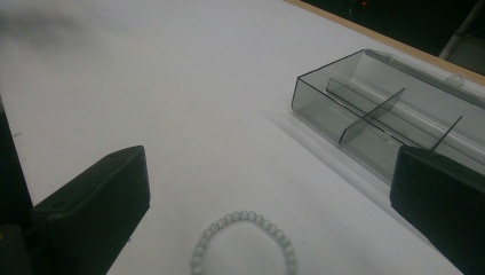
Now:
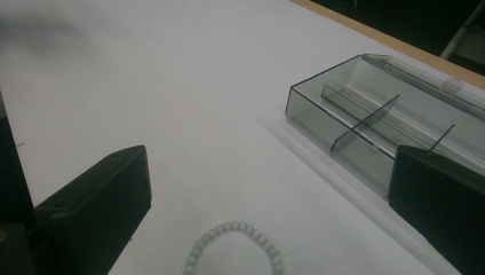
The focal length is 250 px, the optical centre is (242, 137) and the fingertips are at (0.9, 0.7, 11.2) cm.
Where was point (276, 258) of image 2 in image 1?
[288, 248]
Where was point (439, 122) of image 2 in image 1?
[445, 115]
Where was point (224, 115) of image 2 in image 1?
[228, 108]
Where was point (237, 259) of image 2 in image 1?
[247, 249]
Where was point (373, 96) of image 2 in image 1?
[377, 91]
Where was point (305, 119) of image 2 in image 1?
[312, 112]
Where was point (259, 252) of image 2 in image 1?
[270, 242]
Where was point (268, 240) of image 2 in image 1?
[279, 229]
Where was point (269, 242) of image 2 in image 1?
[280, 232]
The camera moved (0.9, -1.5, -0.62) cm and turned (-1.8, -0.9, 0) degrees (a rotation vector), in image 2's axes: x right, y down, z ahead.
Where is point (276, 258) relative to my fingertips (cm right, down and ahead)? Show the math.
Match in image 1: (288, 248)
Lens distortion: small
Corrected for the turn = (288, 248) rotated by (1.8, 0.9, 0) degrees = (291, 239)
Parallax in y = 239 − 258 = -19 px
Pixels from centre = 239 − 137 = 102 px
Depth = (focal length × move down − pixels from centre × move ahead) ÷ parallax = (250 × (-1.5) − 102 × (-0.62)) ÷ (-19) = (-375 − (-63.24)) ÷ (-19) = -311.76 ÷ (-19) = 16.4 cm
Right of the camera = (x − centre x) × depth ÷ focal length = (276 − 242) × 16.4 ÷ 250 = 2.2 cm
Down from the camera = (y − centre y) × depth ÷ focal length = (258 − 137) × 16.4 ÷ 250 = 7.9 cm
Offset = (right, down, depth) − fingertips = (2.2, 7.9, 16.4) − (0.9, 0.7, 11.2) = (1.3, 7.2, 5.2) cm
Between the fingers? no
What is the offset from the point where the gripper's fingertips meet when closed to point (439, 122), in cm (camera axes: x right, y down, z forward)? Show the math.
Match in image 1: (445, 115)
Lens distortion: small
Corrected for the turn = (445, 115) rotated by (1.8, 0.9, 0) degrees = (452, 107)
Parallax in y = 107 − 122 = -15 px
Pixels from centre = 107 − 137 = -30 px
Depth = (focal length × move down − pixels from centre × move ahead) ÷ parallax = (250 × (-1.5) − (-30) × (-0.62)) ÷ (-15) = (-375 − 18.6) ÷ (-15) = -393.6 ÷ (-15) = 26.2 cm
Right of the camera ≈ 21.0 cm
Down from the camera ≈ -1.6 cm
Offset = (right, down, depth) − fingertips = (21.0, -1.6, 26.2) − (0.9, 0.7, 11.2) = (20.1, -2.3, 15.0) cm
Between the fingers? no
